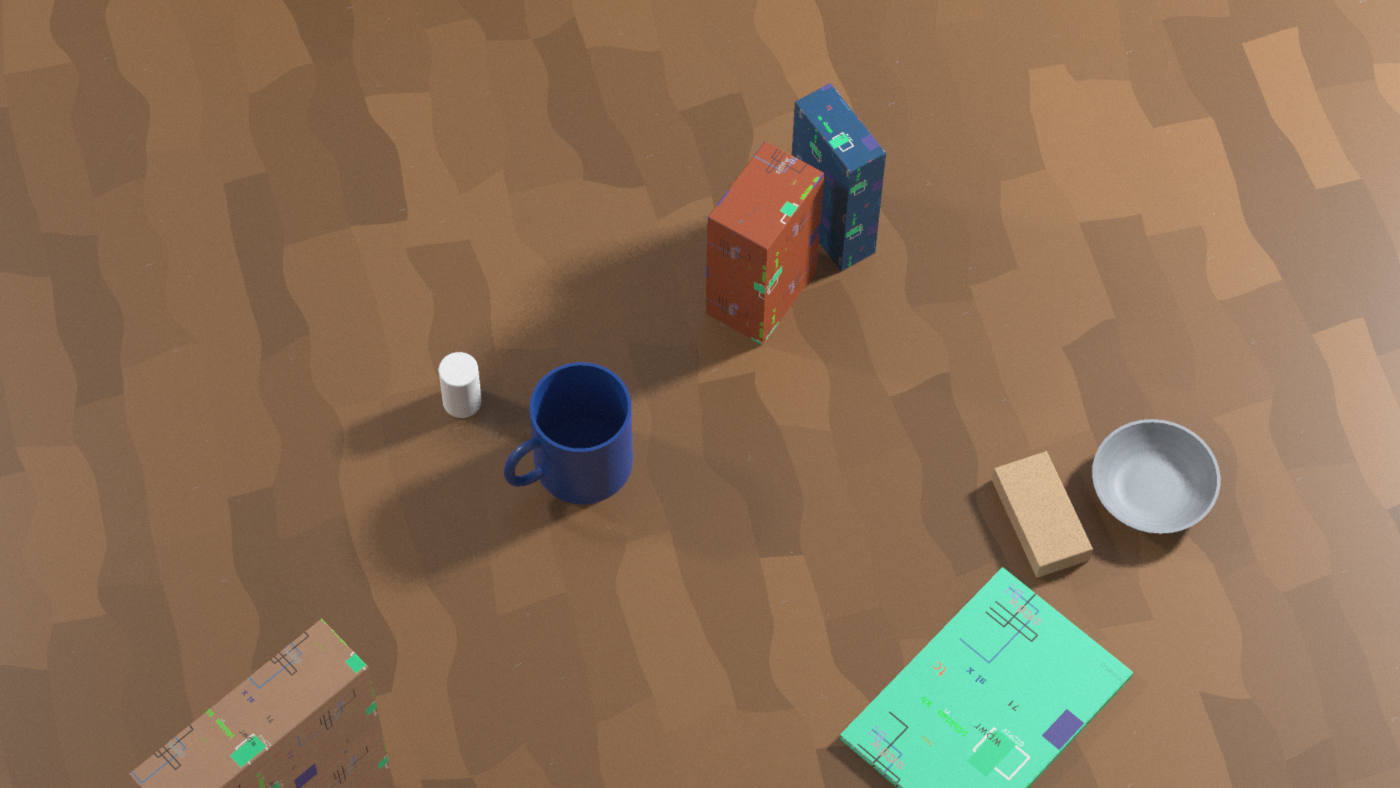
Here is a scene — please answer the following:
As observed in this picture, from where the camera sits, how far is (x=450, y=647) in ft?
9.078

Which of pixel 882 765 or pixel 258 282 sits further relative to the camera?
pixel 258 282

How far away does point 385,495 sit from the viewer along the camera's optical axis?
283.9 centimetres

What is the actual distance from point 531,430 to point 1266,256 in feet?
2.391

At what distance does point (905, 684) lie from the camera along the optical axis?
2741 millimetres

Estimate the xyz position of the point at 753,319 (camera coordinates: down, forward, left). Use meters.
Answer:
(-0.069, 2.885, -0.050)

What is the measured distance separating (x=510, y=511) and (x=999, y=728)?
19.06 inches

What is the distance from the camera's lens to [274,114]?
303.6 centimetres

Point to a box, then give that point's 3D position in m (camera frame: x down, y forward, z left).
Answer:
(1041,514), at (0.109, 2.808, -0.308)

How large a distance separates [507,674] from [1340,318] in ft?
2.806

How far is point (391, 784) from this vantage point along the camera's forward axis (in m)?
2.661

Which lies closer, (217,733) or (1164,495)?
(217,733)

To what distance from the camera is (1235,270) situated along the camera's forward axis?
295.9 cm

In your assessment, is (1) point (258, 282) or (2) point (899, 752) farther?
(1) point (258, 282)

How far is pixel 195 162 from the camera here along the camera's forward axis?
3.009 metres

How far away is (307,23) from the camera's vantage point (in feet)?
10.131

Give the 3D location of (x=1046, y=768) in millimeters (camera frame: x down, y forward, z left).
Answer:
(326, 2715, -302)

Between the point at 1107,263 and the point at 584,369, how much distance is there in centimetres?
52.9
